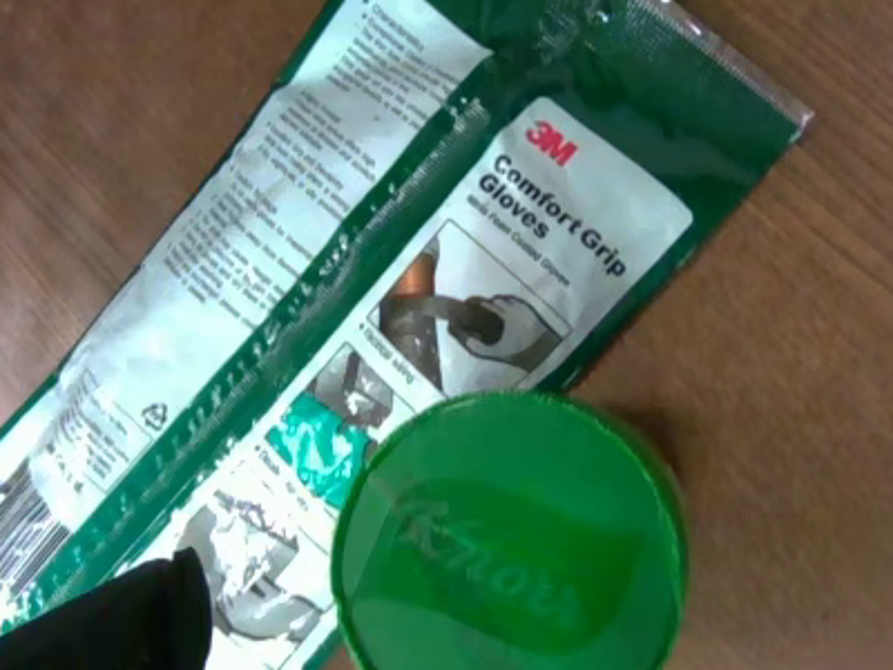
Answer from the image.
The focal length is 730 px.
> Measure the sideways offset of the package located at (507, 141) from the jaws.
Left 1.3 cm
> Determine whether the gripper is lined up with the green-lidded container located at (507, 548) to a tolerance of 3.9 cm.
Yes
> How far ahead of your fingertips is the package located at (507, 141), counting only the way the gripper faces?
14.9 cm
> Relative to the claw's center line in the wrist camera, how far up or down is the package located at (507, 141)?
Up 3.6 cm
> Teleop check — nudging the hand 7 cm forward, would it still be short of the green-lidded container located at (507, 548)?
No
